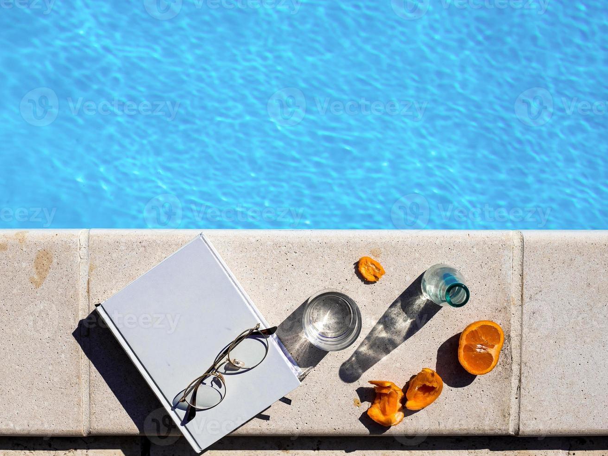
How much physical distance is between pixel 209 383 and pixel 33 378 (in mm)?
1093

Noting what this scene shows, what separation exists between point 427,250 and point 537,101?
7.06 feet

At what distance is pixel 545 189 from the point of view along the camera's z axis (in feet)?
12.5

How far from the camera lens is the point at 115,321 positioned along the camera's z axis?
236 centimetres

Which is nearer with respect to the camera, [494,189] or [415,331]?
[415,331]

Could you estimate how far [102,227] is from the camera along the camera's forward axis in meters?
3.85

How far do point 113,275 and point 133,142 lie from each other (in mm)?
1542

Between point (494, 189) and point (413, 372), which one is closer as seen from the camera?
point (413, 372)

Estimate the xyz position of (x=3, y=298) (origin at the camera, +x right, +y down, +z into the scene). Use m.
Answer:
(-1.70, 0.40, 2.64)

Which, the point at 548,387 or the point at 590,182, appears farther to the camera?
the point at 590,182

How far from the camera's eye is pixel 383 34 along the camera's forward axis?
3.84 meters

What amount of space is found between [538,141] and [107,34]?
3.74 meters

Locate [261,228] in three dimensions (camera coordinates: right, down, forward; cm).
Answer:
(-36, 0, 389)

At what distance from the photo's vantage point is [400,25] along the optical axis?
12.7ft

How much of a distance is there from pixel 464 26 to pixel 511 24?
0.40m

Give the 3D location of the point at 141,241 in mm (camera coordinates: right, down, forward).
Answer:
(-927, 76, 2620)

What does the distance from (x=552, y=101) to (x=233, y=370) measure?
3418 millimetres

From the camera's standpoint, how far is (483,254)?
2.61 meters

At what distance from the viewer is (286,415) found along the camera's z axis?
2.61 metres

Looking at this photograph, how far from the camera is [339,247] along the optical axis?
2.61 metres

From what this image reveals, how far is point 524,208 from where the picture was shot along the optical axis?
3808mm
